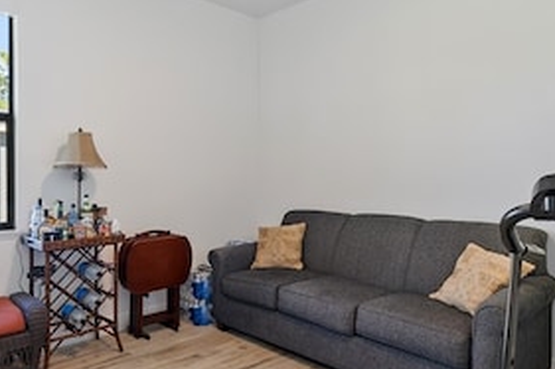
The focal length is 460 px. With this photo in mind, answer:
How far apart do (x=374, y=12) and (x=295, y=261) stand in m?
2.15

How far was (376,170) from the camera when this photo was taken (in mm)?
3889

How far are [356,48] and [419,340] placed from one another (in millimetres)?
2473

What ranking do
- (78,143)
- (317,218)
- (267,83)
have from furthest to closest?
(267,83), (317,218), (78,143)

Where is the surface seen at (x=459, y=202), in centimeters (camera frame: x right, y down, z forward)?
(126, 12, 342)

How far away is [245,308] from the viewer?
3.49 metres

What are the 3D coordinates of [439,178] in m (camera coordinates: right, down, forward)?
(1.16, -0.05, 3.52)

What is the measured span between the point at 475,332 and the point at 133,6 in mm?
3380

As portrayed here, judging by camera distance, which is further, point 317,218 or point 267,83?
point 267,83

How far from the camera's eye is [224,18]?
447 cm

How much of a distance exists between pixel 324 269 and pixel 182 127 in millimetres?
1764

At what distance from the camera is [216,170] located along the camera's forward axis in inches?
173

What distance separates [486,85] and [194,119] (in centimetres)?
238

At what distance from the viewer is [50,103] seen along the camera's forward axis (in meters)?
3.20

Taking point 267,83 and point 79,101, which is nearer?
point 79,101

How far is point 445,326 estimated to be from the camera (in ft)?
8.22

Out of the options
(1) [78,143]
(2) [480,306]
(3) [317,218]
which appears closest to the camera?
(2) [480,306]

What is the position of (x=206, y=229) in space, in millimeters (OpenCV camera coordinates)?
(-705, 426, 4307)

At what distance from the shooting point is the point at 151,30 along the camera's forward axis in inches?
152

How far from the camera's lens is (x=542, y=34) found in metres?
3.06

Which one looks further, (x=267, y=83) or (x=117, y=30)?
(x=267, y=83)

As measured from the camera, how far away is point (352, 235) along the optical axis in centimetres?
366

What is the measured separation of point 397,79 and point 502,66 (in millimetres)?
752
